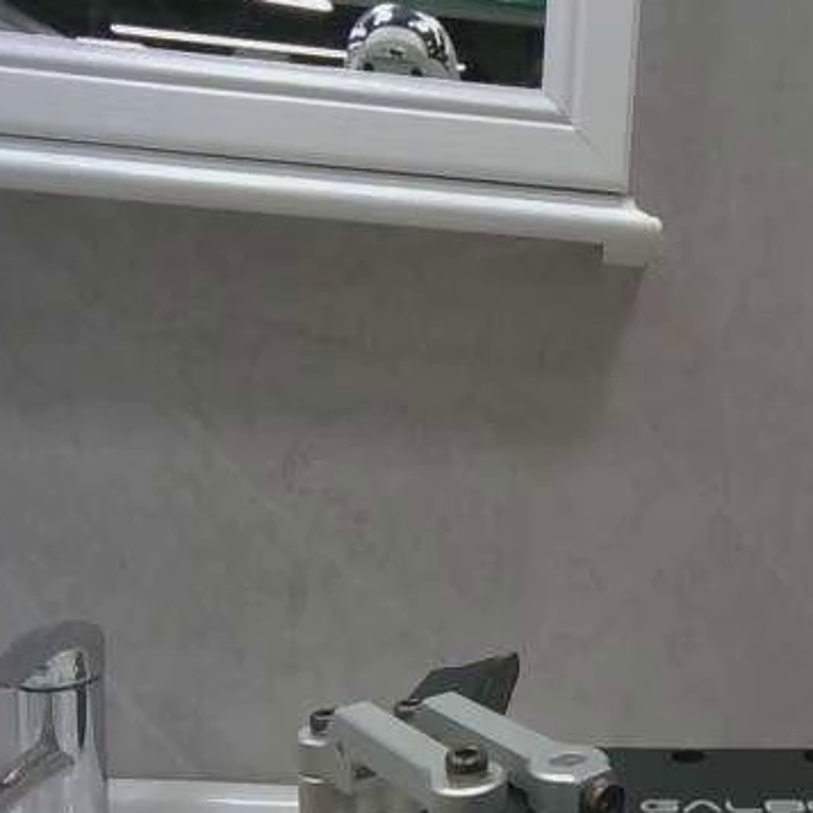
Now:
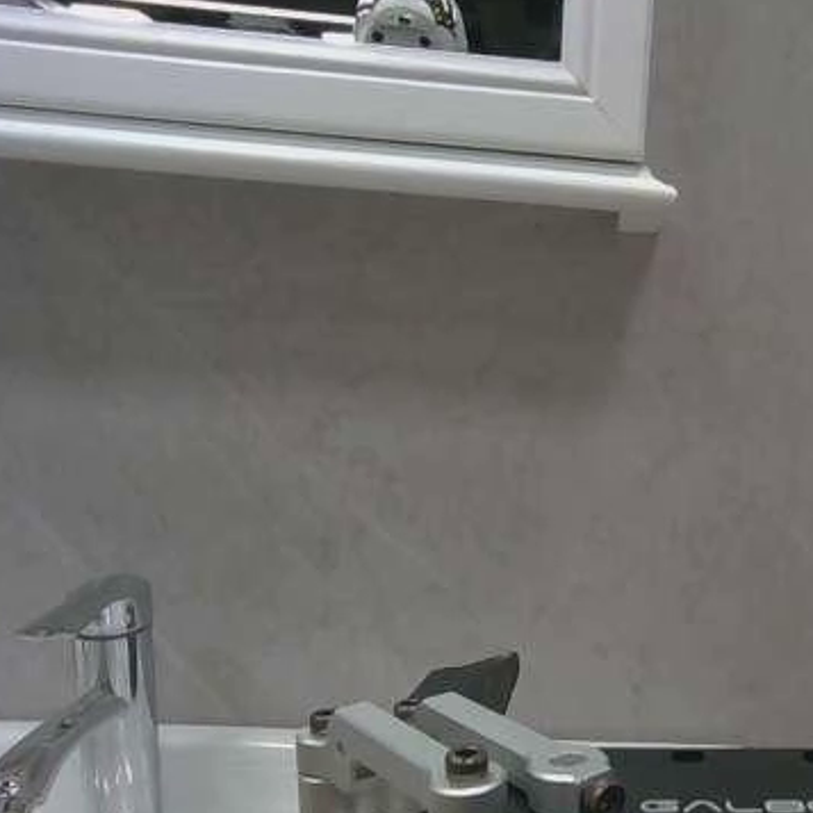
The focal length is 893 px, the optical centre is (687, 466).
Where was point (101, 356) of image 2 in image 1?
[62, 390]
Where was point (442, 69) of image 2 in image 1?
[424, 96]
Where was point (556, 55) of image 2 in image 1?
[538, 84]
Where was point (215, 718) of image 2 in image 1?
[174, 771]
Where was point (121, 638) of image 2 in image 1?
[69, 690]
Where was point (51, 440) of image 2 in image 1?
[6, 477]
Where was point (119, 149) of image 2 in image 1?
[78, 174]
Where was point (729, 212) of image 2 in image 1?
[719, 246]
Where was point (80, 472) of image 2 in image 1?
[37, 511]
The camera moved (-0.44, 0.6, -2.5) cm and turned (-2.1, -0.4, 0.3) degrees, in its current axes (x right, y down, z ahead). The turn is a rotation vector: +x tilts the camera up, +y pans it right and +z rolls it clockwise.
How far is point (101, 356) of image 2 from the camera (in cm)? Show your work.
Same point in image 1: (62, 390)
Lens distortion: small
Without the rotation = (62, 390) rotated by (2.1, 0.4, -0.3) degrees = (68, 361)
Disparity in x = 68 - 101 = -33 px
Pixels from centre = 68 - 687 = -619 px
Depth = (focal length · move right - pixels from centre · move ahead) / disparity = (893 · (-0.44) - (-619) · (-2.5)) / (-33) = (-392.92 - 1547.5) / (-33) = -1940.42 / (-33) = 58.8 cm
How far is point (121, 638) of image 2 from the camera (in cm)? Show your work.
Same point in image 1: (69, 690)
Lens distortion: small
Without the rotation = (69, 690) rotated by (2.1, 0.4, -0.3) degrees = (84, 658)
Disparity in x = 84 - 121 = -37 px
Pixels from centre = 84 - 687 = -603 px
Depth = (focal length · move right - pixels from centre · move ahead) / disparity = (893 · (-0.44) - (-603) · (-2.5)) / (-37) = (-392.92 - 1507.5) / (-37) = -1900.42 / (-37) = 51.4 cm
